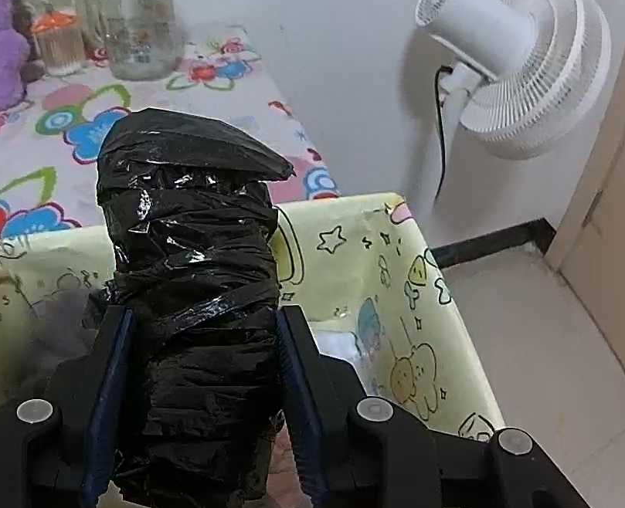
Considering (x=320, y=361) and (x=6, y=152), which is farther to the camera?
(x=6, y=152)

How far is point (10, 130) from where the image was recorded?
40.9 centimetres

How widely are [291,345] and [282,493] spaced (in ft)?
0.403

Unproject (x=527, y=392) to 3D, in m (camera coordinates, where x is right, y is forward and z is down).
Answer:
(0.547, 1.069, 0.348)

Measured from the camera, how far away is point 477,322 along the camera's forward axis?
3.940 feet

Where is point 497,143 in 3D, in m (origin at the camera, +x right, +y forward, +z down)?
(0.264, 0.618, -0.143)

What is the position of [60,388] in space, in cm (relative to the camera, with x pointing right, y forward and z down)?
(-4.9, 8.4, 2.9)

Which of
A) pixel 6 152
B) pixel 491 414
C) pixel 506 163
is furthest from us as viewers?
pixel 506 163

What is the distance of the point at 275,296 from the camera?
0.384ft

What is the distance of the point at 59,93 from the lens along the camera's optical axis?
46.1 centimetres

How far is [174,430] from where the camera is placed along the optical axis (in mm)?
92

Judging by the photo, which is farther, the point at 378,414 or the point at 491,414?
the point at 491,414

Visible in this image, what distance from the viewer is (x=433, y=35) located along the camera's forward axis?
57.3 cm

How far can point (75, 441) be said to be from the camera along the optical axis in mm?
70

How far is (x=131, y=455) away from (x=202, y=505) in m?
0.020

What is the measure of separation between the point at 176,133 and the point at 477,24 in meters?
0.552

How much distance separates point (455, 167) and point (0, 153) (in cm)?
89.7

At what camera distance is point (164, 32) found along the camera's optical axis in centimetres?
45.3

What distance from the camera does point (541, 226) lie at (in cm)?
132.3

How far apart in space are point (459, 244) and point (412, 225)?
1.104m

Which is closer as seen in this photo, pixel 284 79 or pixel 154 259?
pixel 154 259

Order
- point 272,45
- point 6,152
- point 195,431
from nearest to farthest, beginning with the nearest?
1. point 195,431
2. point 6,152
3. point 272,45

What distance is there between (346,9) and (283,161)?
0.620 metres
